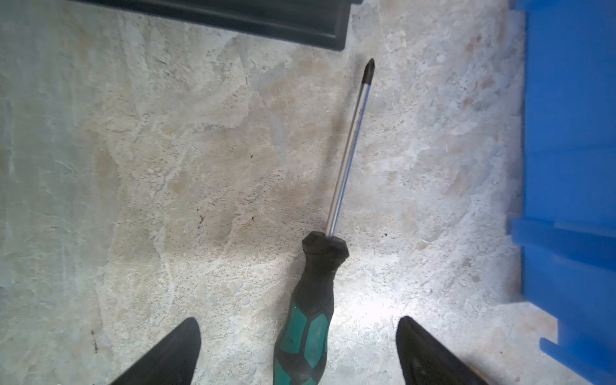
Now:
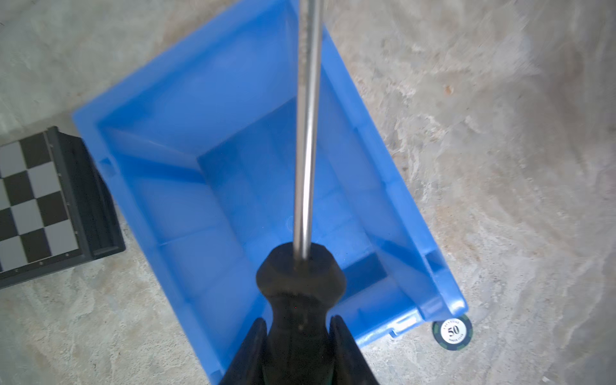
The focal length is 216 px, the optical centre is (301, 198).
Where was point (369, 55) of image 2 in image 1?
out of view
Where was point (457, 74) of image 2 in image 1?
out of view
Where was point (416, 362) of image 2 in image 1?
out of view
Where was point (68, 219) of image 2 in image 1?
out of view
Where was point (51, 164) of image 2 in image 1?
out of view
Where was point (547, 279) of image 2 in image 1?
out of view
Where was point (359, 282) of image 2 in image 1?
out of view
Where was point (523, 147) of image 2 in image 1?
out of view
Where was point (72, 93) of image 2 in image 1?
out of view
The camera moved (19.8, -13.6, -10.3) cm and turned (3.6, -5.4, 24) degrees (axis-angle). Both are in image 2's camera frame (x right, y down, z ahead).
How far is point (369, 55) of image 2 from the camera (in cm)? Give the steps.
Same point in image 1: out of view, so can't triangulate
Estimated depth ~ 21.8 cm
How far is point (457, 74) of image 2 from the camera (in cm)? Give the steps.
Same point in image 1: out of view, so can't triangulate
Estimated depth ~ 21.5 cm
